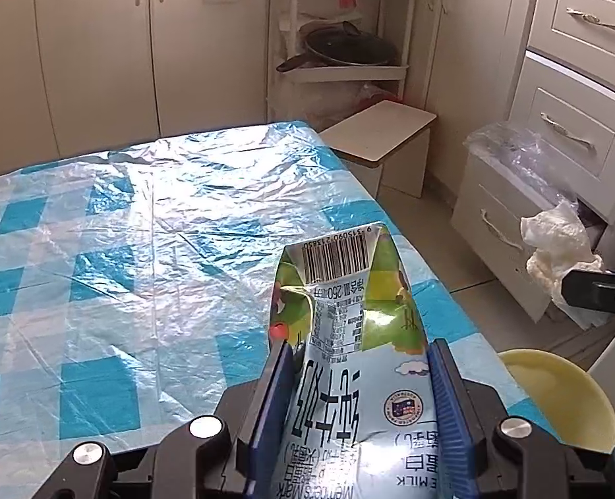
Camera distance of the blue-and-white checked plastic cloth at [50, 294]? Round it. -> Around 0.27 metres
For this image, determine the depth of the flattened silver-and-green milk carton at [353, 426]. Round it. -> Around 0.10 metres
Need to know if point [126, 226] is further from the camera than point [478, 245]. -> No
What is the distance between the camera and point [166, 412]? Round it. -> Around 0.20 metres
